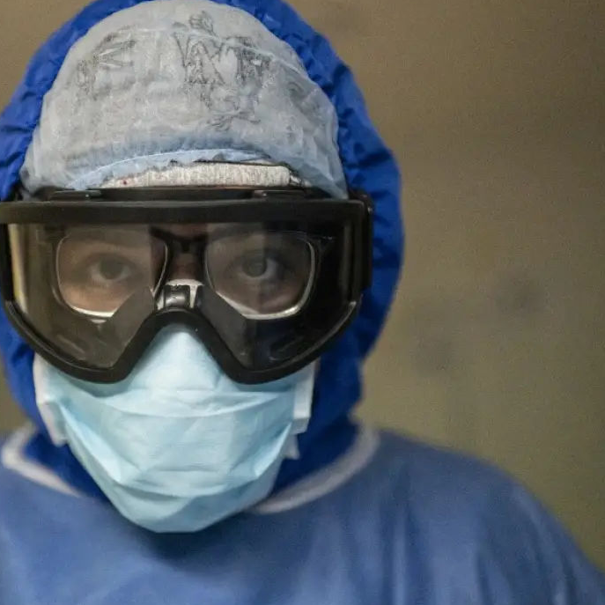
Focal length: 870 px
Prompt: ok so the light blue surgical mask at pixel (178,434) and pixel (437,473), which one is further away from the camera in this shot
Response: Pixel (437,473).

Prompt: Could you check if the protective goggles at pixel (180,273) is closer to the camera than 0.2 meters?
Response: No.

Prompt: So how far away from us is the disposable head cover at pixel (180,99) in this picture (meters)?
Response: 0.438 meters.

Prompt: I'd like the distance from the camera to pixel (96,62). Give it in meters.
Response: 0.457 meters.

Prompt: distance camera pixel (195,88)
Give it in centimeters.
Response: 44.1 centimeters.

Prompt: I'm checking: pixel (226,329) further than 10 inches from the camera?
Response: Yes.

